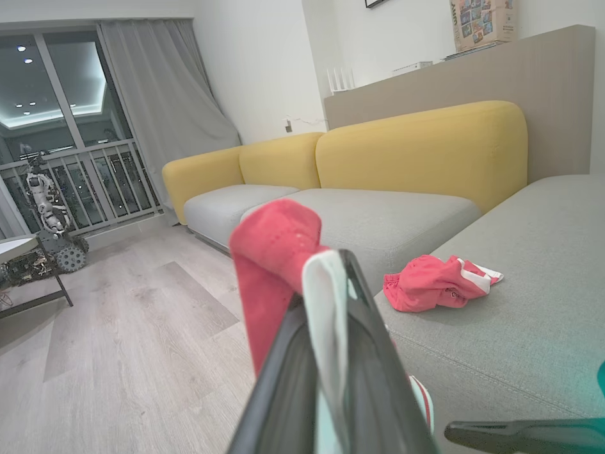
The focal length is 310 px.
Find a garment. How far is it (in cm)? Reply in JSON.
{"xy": [435, 283], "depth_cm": 54.0}
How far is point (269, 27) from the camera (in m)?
2.477
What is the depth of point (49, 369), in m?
1.250
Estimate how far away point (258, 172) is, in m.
2.794
